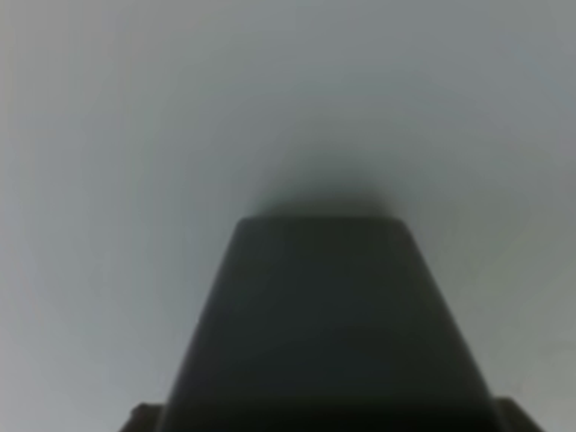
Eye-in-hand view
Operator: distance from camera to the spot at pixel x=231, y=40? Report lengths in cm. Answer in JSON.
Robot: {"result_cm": 16.5}
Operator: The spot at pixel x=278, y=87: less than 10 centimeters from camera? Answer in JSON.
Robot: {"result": false}
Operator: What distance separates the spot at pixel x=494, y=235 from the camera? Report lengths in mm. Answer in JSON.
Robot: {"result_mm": 173}
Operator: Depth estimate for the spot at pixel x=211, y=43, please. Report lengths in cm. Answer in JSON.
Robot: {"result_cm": 16.5}
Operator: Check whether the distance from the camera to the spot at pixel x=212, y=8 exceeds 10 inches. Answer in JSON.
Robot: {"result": false}
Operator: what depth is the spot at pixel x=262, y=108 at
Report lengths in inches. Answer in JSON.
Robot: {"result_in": 6.6}
